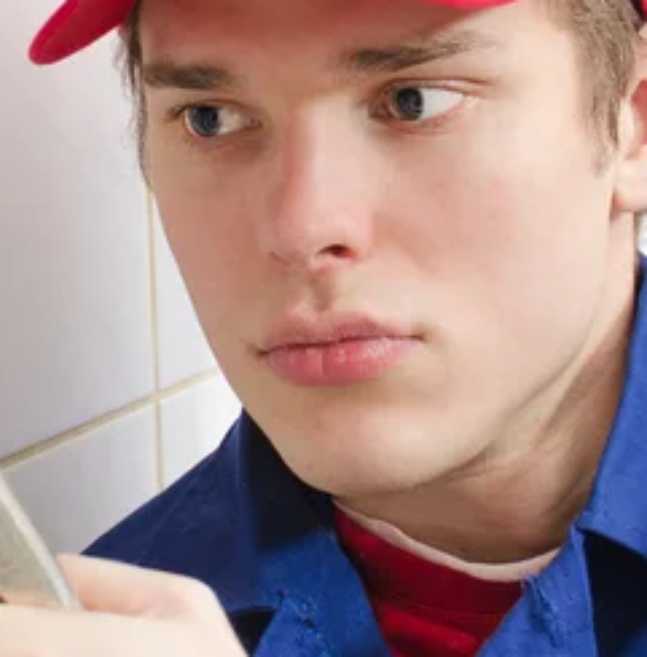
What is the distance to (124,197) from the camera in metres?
1.22

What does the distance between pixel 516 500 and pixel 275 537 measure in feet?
0.38

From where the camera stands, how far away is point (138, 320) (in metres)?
1.23

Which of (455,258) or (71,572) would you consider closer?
(71,572)

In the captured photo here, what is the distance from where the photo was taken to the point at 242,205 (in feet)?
3.30

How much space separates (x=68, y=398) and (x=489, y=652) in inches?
10.5

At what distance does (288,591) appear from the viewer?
109 cm

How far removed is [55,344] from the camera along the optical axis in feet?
3.83

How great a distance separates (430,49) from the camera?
0.98m

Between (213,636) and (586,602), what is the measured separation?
0.36 metres

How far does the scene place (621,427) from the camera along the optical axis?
42.1 inches

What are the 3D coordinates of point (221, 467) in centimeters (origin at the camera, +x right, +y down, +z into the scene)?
(-5, 6, 115)

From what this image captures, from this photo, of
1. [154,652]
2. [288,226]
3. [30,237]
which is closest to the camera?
[154,652]

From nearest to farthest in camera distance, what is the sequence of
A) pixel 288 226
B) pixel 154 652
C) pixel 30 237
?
pixel 154 652, pixel 288 226, pixel 30 237

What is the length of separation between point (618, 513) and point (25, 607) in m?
0.43

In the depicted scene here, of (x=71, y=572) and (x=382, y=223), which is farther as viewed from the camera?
(x=382, y=223)

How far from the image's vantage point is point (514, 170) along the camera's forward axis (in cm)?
102

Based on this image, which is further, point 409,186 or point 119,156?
point 119,156

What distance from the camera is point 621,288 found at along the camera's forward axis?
1144 mm

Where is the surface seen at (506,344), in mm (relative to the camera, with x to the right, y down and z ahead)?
(74, 7, 1028)

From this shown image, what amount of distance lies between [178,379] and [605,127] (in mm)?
292

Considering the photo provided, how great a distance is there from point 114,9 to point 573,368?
0.87 feet

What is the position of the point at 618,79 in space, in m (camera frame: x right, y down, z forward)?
(0.13, -0.11, 1.10)
